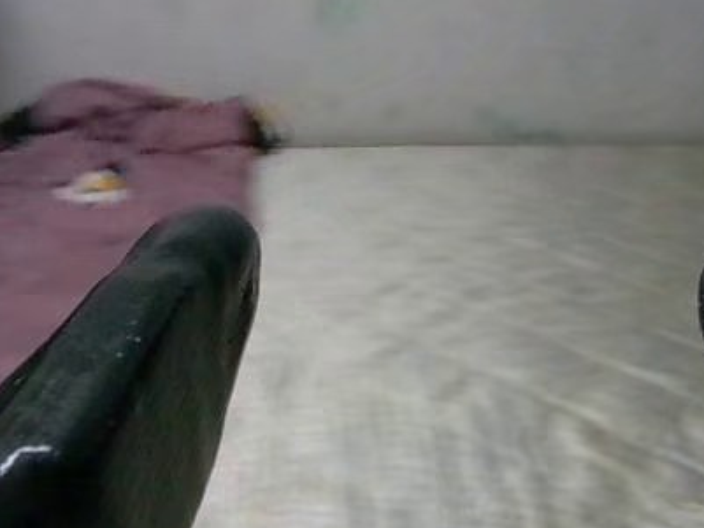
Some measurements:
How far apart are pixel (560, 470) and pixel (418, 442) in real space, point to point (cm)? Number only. 12.8
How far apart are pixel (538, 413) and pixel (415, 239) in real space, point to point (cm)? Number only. 38.4
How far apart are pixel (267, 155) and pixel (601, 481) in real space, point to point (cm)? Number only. 89.1
